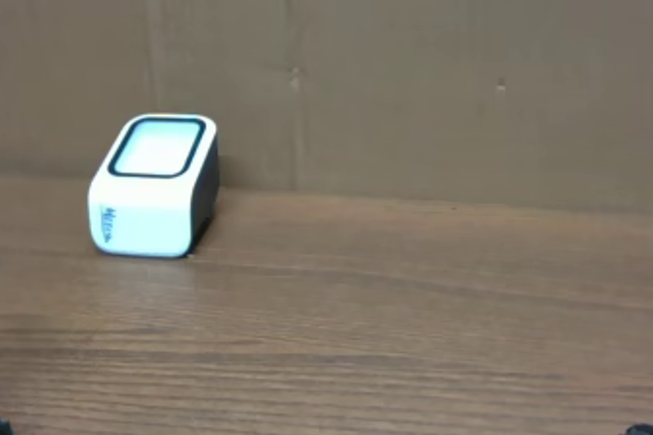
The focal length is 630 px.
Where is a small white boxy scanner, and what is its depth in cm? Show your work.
Location: (156, 179)
Edge pixels: (90, 186), (218, 186)
Size in the image = 218 − 90 = 128 px
Real size ≈ 11.1 cm
Depth = focal length × real size / size in the image = 630 × 11.1 / 128 = 54.6 cm
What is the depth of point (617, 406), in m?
0.358
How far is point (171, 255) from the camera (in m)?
0.525
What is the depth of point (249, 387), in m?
0.380
